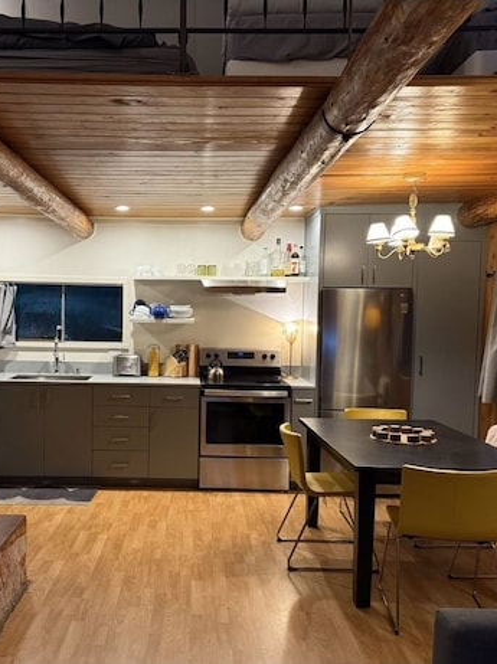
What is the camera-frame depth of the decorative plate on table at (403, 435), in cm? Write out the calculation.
Opposite edges: (370, 433), (436, 436)
Actual span across the line of sight ≈ 39.4 cm
Span in the image = √((436 − 370)² + (436 − 433)²) = 66 px
Focal length ≈ 600 px
Depth = focal length × actual span / span in the image = 600 × 39.4 / 66 = 358.2 cm
